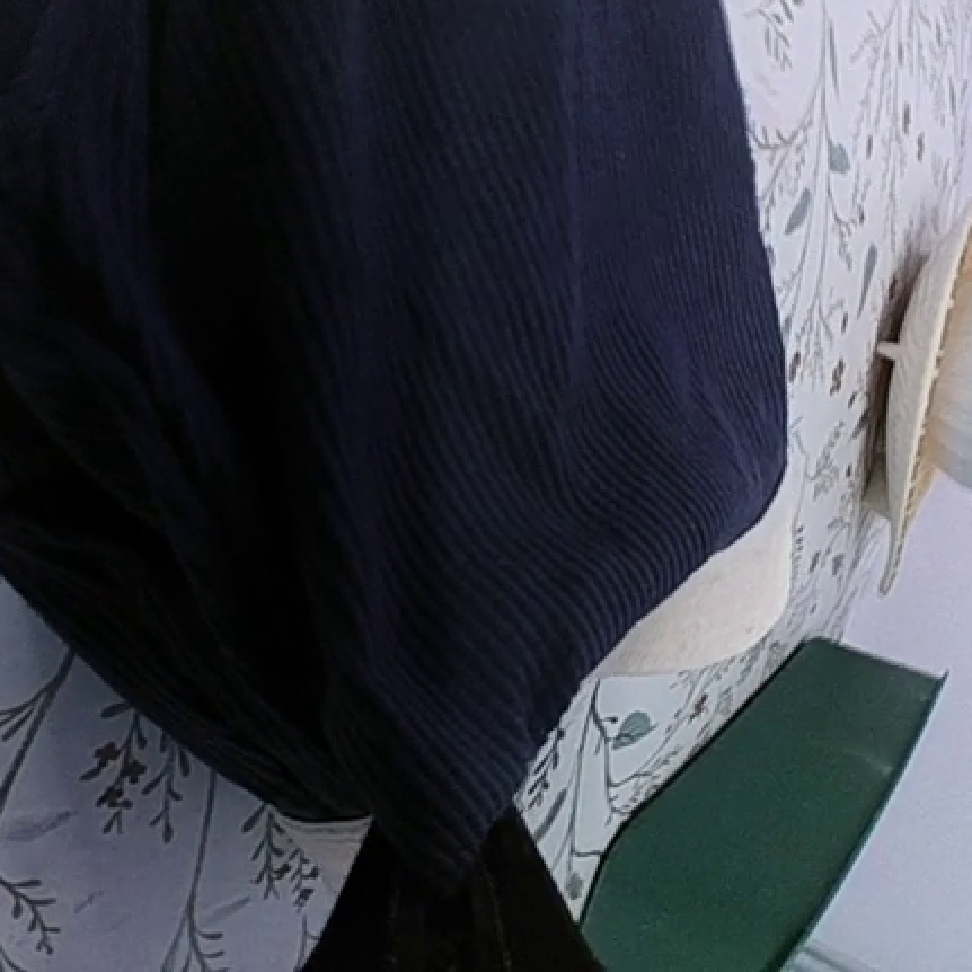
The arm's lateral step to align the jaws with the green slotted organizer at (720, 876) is 4 inches right.
